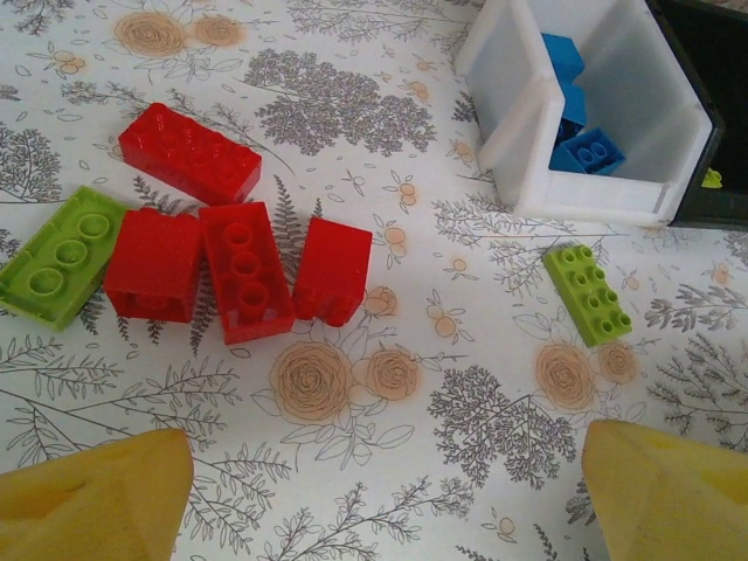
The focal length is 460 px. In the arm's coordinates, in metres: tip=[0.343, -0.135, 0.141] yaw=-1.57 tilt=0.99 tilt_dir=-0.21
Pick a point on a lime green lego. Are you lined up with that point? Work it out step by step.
Lime green lego: at (55, 271)
Where the gripper would land if it went straight down: (299, 492)
Offset right in the image ≈ -0.114 m
Offset up in the image ≈ 0.083 m
Image right, in the arm's axes = (cos(yaw), sin(yaw)) = (cos(-1.57), sin(-1.57)) = (0.001, -1.000)
Image up, in the arm's axes = (-sin(yaw), cos(yaw)) = (1.000, 0.001)
Move = offset right · image right + offset up · image up = -0.114 · (0.001, -1.000) + 0.083 · (1.000, 0.001) = (0.083, 0.114) m
Target = tip + move = (0.343, -0.135) + (0.083, 0.114) = (0.426, -0.021) m
Length of the move = √(0.083² + 0.114²) = 0.141 m
Lined up (within 0.02 m)? 0.141 ≥ 0.02, so no
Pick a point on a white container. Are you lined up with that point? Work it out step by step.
White container: at (643, 99)
Where the gripper would land if it went straight down: (299, 492)
Offset right in the image ≈ 0.212 m
Offset up in the image ≈ 0.248 m
Image right, in the arm's axes = (cos(yaw), sin(yaw)) = (cos(-1.57), sin(-1.57)) = (0.001, -1.000)
Image up, in the arm's axes = (-sin(yaw), cos(yaw)) = (1.000, 0.001)
Move = offset right · image right + offset up · image up = 0.212 · (0.001, -1.000) + 0.248 · (1.000, 0.001) = (0.248, -0.212) m
Target = tip + move = (0.343, -0.135) + (0.248, -0.212) = (0.591, -0.347) m
Length of the move = √(0.248² + (-0.212)²) = 0.326 m
Lined up (within 0.02 m)? 0.326 ≥ 0.02, so no
